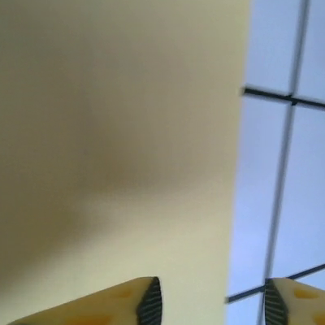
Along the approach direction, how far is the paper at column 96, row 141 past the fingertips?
3.0 centimeters.
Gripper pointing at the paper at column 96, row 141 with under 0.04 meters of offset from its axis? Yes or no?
No.
